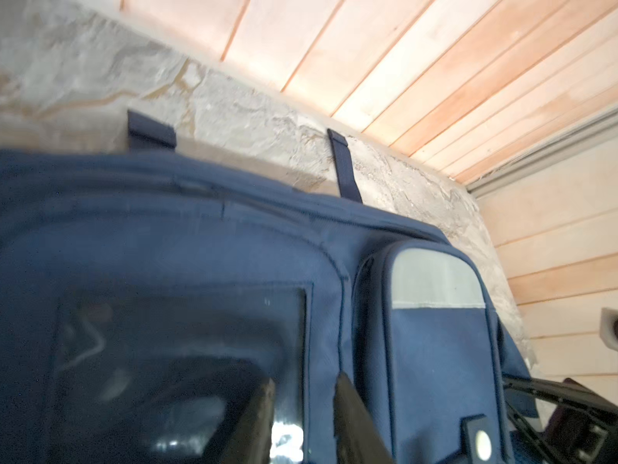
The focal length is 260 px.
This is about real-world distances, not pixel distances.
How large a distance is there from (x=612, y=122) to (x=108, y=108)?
2.476 feet

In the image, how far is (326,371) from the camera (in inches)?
4.66

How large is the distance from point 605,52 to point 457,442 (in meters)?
0.506

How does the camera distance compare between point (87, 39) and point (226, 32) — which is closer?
point (87, 39)

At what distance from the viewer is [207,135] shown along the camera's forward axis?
0.596ft

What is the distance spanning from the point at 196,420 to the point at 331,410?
0.185ft

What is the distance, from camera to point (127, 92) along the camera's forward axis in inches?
6.09

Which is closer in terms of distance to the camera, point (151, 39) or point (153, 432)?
point (153, 432)

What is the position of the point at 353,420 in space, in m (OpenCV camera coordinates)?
(0.012, 0.048, 0.070)

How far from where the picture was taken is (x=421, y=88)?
342mm

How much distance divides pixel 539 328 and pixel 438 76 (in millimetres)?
549

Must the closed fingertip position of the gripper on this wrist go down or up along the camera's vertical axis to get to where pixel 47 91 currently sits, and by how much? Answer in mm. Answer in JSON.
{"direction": "up", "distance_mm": 119}

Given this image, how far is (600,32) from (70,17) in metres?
0.533

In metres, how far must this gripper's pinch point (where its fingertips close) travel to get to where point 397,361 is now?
0.065

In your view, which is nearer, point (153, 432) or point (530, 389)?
point (153, 432)

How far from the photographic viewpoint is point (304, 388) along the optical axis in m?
0.109

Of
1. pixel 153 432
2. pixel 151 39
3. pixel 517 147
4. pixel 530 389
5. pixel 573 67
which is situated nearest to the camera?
pixel 153 432

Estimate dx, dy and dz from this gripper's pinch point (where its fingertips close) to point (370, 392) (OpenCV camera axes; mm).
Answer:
(33, 20, 34)

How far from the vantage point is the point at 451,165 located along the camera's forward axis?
0.543 metres

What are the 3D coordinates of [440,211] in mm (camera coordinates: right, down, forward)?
(210, -30, 422)

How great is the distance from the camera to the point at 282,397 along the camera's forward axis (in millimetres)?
103

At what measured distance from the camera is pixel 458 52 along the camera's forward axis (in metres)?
0.307

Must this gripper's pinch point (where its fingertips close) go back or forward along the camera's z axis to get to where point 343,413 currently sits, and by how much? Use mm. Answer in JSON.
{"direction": "back", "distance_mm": 18}

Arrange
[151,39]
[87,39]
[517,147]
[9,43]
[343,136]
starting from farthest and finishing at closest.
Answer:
[517,147], [343,136], [151,39], [87,39], [9,43]

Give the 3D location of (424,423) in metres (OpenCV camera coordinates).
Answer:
(0.060, 0.094, 0.135)

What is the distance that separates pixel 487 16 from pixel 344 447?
37.6 cm

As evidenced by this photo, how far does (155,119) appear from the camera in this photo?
0.160 m
